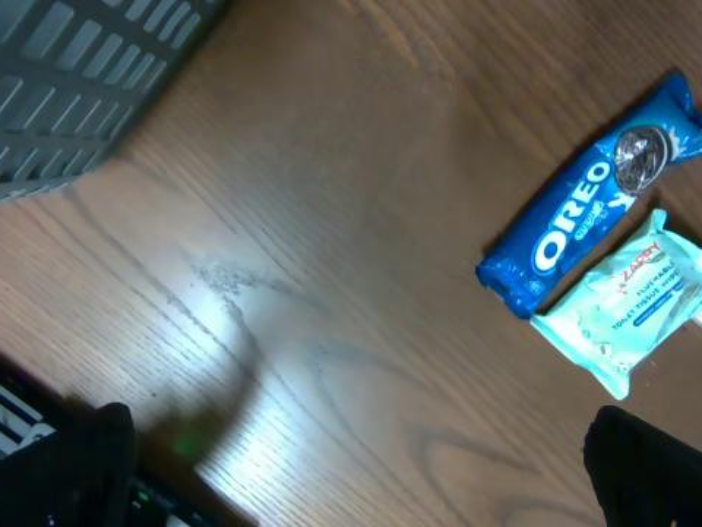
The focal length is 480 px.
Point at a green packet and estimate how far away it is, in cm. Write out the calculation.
Pixel: (657, 283)
Endpoints: (574, 362), (697, 247)
Span in the image = sqrt((697 - 574)**2 + (362 - 247)**2) = 168 px
Physical span ~ 11.4 cm
Depth = focal length * physical span / span in the image = 480 * 11.4 / 168 = 32.6 cm
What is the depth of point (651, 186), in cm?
35.3
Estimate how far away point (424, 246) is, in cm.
36.3
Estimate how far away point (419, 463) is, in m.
0.39
